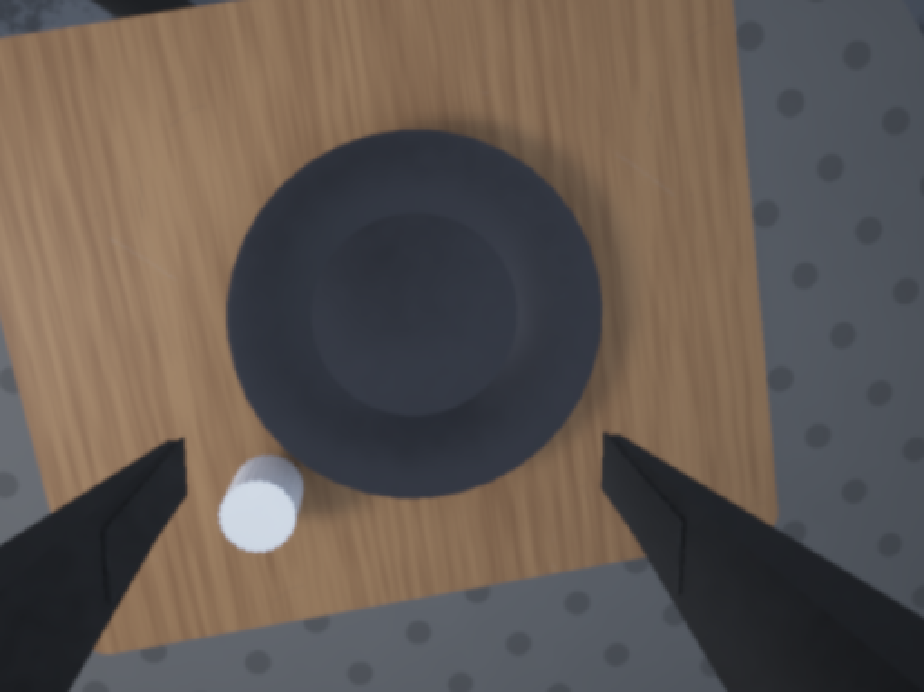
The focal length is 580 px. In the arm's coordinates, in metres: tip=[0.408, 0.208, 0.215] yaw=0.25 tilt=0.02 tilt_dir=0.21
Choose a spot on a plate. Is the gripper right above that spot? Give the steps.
Plate: at (413, 314)
Going straight down, the gripper lands at: (387, 319)
Offset right in the image ≈ 0.015 m
Offset up in the image ≈ 0.002 m
Image right, in the arm's axes = (cos(yaw), sin(yaw)) = (cos(0.25), sin(0.25)) = (0.969, 0.247)
Image up, in the arm's axes = (-sin(yaw), cos(yaw)) = (-0.247, 0.969)
Move = offset right × image right + offset up × image up = 0.015 × (0.969, 0.247) + 0.002 × (-0.247, 0.969) = (0.014, 0.006) m
Target = tip + move = (0.408, 0.208) + (0.014, 0.006) = (0.422, 0.214) m
Distance to move = √(0.014² + 0.006²) = 0.015 m
Lined up (within 0.02 m)? 0.015 < 0.02, so yes
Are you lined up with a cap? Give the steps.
Cap: at (261, 504)
Going straight down, the gripper lands at: (387, 319)
Offset right in the image ≈ -0.067 m
Offset up in the image ≈ -0.092 m
Image right, in the arm's axes = (cos(yaw), sin(yaw)) = (cos(0.25), sin(0.25)) = (0.969, 0.247)
Image up, in the arm's axes = (-sin(yaw), cos(yaw)) = (-0.247, 0.969)
Move = offset right × image right + offset up × image up = -0.067 × (0.969, 0.247) + (-0.092) × (-0.247, 0.969) = (-0.042, -0.106) m
Target = tip + move = (0.408, 0.208) + (-0.042, -0.106) = (0.366, 0.102) m
Distance to move = √((-0.042)² + (-0.106)²) = 0.114 m
Lined up (within 0.02 m)? 0.114 ≥ 0.02, so no
